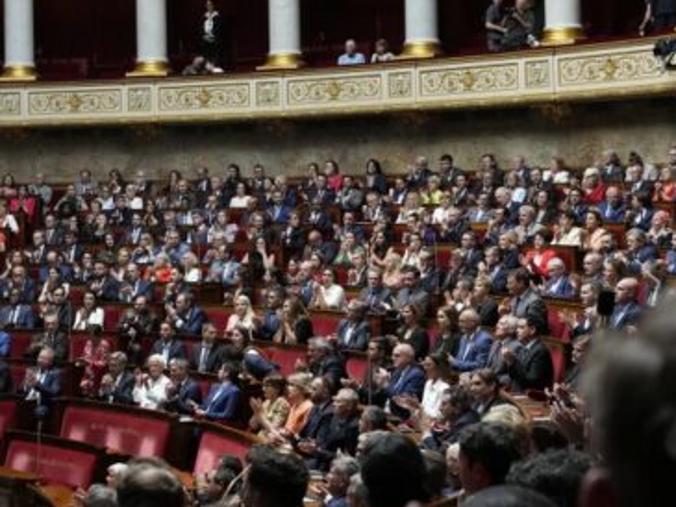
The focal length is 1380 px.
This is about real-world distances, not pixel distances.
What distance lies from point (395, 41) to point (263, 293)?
11.5 m

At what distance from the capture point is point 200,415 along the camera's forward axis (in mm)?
12724

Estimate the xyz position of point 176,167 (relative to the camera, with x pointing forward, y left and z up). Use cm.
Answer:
(2450, 288, 154)

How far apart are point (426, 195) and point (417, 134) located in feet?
13.4

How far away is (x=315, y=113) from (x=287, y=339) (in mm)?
9376

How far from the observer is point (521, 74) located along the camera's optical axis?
69.2 ft

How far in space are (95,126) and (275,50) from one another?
3496mm

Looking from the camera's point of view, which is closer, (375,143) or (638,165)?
(638,165)

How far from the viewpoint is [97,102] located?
24181 millimetres

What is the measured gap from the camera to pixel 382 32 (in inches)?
1060

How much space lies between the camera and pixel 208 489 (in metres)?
7.76

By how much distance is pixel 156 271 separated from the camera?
56.9 ft

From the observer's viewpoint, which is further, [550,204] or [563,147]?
[563,147]

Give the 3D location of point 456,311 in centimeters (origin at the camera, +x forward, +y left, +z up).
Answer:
(1250, -104, -52)

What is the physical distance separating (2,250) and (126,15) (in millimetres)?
9654

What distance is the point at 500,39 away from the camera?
72.7 feet

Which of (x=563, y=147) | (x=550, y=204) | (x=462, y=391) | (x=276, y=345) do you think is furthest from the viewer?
(x=563, y=147)

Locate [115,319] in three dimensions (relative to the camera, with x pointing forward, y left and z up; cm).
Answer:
(1664, 270, -80)

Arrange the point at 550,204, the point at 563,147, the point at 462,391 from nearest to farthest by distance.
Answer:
1. the point at 462,391
2. the point at 550,204
3. the point at 563,147

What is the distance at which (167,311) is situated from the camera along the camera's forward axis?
51.3ft

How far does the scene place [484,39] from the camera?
25.6 metres

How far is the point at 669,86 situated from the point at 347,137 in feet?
19.5
